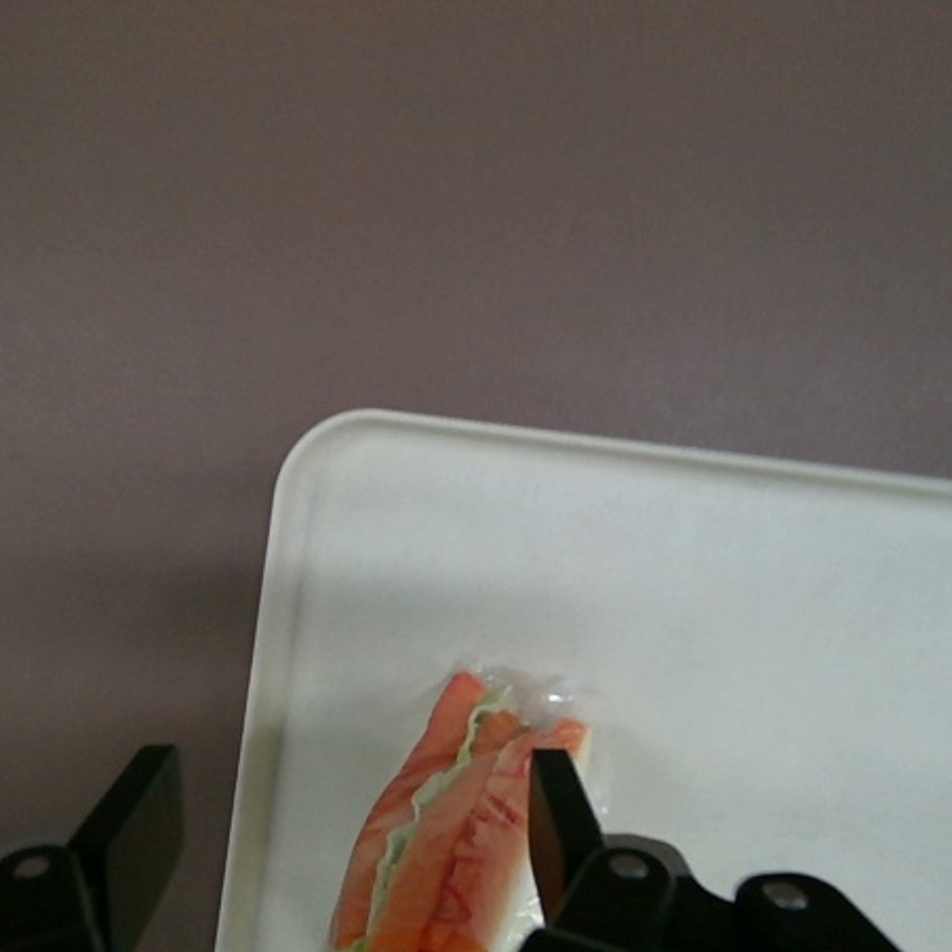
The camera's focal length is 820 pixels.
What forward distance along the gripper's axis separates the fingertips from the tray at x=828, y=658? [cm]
about 10.9cm
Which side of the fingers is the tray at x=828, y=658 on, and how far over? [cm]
15.0cm to the right
